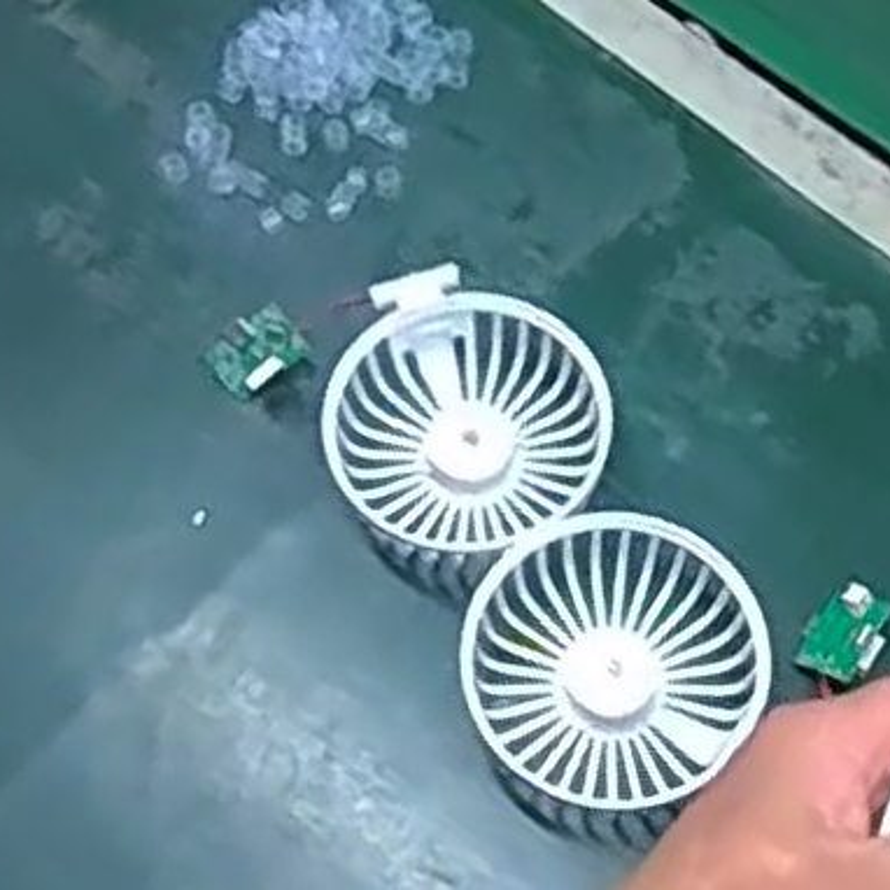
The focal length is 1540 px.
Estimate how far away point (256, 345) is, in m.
0.516
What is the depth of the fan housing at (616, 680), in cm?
47.7
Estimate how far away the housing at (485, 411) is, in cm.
51.2
